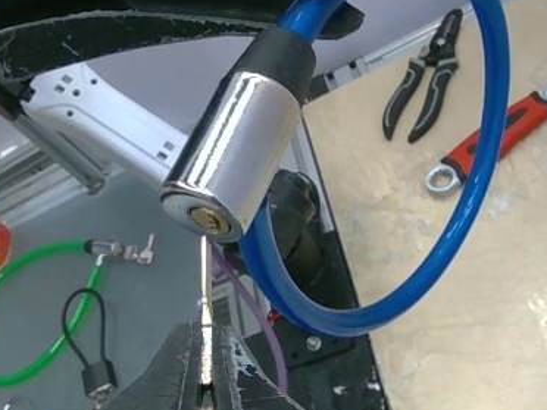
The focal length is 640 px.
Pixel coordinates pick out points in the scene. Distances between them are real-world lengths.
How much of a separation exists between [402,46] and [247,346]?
0.401m

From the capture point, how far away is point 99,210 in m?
0.832

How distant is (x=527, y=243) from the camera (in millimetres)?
564

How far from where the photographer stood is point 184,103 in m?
0.829

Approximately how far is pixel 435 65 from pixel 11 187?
67.7cm

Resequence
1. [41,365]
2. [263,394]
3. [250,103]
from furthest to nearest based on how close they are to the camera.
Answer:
[41,365]
[250,103]
[263,394]

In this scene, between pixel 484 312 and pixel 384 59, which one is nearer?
pixel 484 312

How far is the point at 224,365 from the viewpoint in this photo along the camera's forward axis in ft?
0.359

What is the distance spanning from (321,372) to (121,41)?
428mm

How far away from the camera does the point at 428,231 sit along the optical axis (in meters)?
0.620

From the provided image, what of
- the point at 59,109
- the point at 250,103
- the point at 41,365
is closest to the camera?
the point at 250,103

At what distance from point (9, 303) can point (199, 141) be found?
0.741 m

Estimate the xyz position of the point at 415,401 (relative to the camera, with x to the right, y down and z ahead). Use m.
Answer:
(0.116, 0.163, 0.534)

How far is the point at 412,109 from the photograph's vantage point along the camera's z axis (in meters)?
0.697

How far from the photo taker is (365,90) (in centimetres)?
74.2

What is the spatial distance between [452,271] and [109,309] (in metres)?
0.386

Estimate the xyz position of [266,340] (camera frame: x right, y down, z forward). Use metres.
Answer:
(-0.008, 0.131, 0.618)

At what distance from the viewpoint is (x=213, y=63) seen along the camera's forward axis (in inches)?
31.25

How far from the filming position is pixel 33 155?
998 millimetres

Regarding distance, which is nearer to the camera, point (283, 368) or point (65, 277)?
point (283, 368)

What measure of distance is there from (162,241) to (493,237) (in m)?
0.365

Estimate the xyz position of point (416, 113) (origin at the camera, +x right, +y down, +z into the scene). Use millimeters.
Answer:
(149, -95, 692)

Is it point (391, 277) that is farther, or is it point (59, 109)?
point (391, 277)
